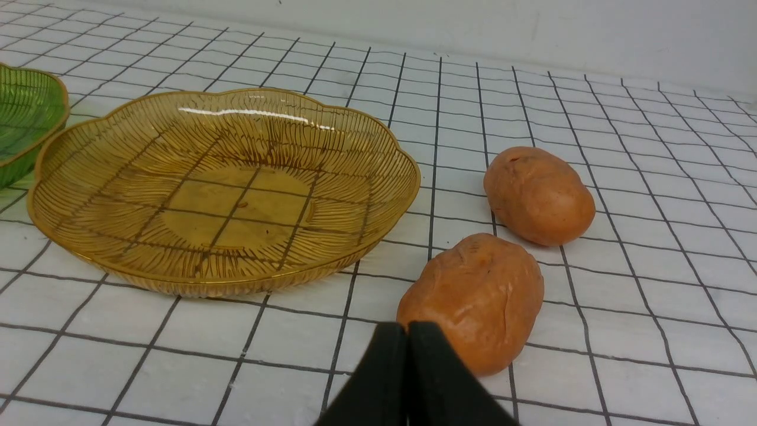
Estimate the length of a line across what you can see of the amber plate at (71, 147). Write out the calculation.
Physical size ~ 24.0 cm
Opposite edges: (26, 201), (420, 185)
Size in the image = sqrt((420 - 26)**2 + (201 - 185)**2) = 394 px
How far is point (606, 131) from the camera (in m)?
0.582
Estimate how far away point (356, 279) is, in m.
0.345
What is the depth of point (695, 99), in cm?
69.3
